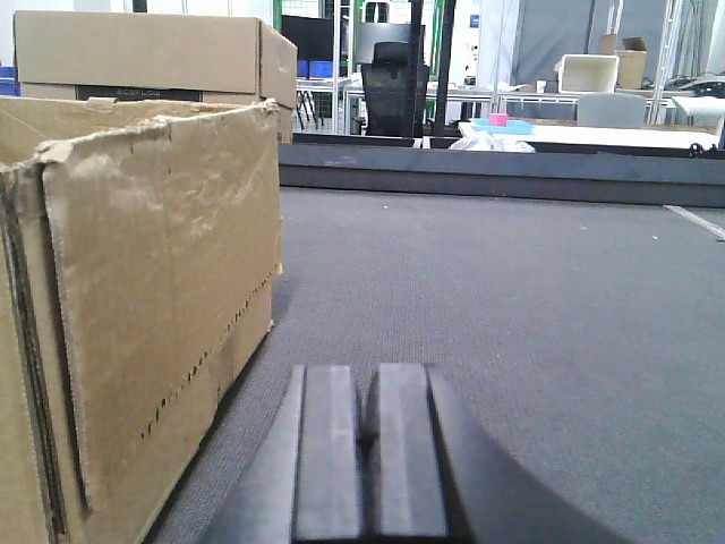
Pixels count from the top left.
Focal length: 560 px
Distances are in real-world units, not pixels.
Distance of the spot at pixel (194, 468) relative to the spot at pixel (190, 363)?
around 6.5 centimetres
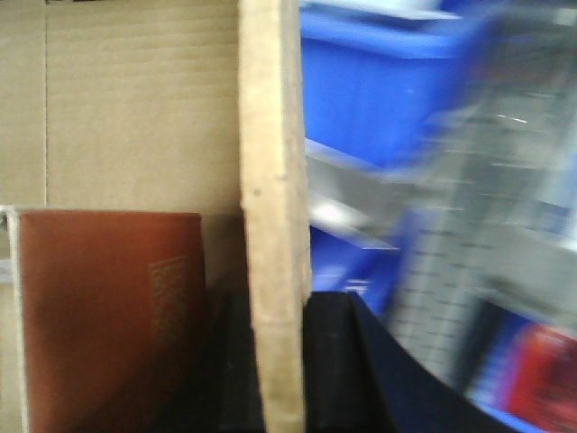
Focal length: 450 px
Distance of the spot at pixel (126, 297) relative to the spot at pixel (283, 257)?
around 7.7 centimetres
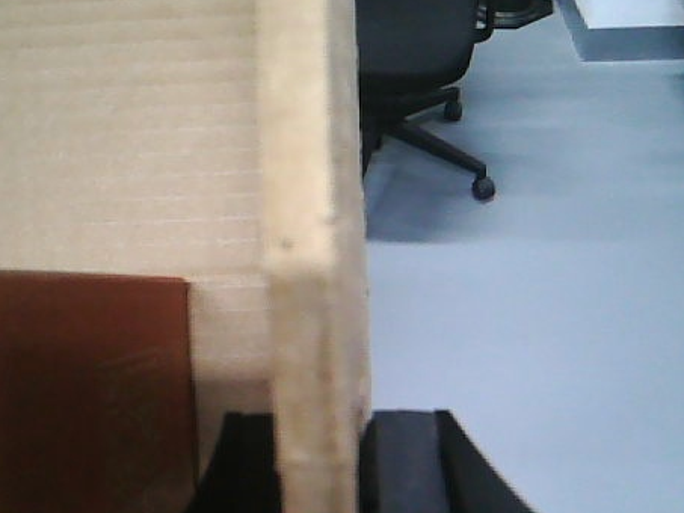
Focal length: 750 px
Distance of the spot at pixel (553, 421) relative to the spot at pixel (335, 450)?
around 109.3 centimetres
